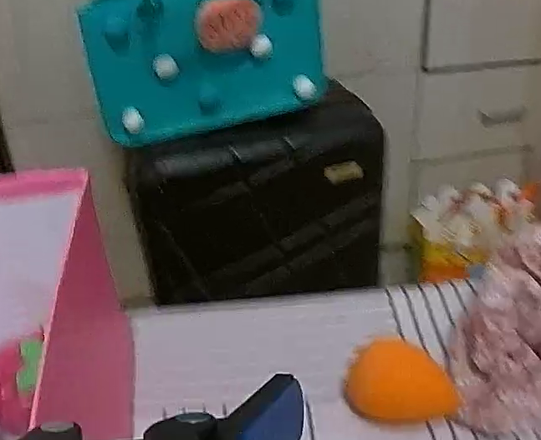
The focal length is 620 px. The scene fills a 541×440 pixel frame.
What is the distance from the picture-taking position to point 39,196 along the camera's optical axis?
0.887ft

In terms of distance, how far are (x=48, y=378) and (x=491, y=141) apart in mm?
1095

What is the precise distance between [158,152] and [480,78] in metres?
0.60

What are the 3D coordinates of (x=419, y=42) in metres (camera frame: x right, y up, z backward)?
(0.239, 0.299, -0.994)

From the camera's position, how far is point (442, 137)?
1110mm

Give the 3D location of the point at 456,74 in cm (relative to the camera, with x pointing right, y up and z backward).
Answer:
(31.8, 25.9, -104.5)

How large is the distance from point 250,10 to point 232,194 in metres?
0.23

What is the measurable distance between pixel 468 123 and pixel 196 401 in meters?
0.94

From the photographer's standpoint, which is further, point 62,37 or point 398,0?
point 398,0

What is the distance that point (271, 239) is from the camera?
2.812ft

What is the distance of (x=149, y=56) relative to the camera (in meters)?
0.74

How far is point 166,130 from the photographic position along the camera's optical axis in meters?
0.80

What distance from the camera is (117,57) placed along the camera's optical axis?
728 mm

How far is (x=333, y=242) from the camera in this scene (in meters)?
0.89

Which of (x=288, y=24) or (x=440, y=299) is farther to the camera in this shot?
(x=288, y=24)

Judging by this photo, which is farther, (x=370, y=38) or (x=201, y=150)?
(x=370, y=38)

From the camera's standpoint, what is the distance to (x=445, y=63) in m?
1.03
